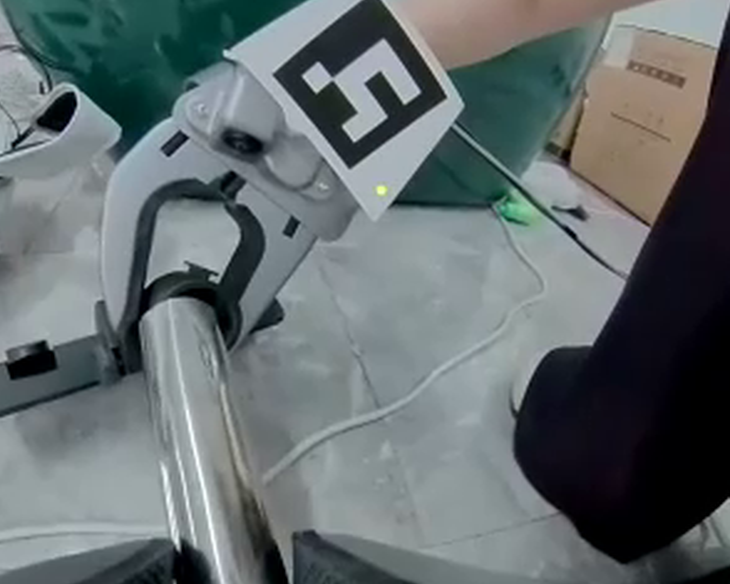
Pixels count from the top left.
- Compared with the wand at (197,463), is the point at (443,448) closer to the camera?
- no
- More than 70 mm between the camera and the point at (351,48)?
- yes
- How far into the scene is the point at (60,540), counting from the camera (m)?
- It's 0.15 m away.
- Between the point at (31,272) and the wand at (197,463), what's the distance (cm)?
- Best guess: 44 cm.
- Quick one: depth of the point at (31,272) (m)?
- It's about 0.35 m away.
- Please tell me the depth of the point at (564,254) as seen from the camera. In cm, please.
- Close to 81 cm.
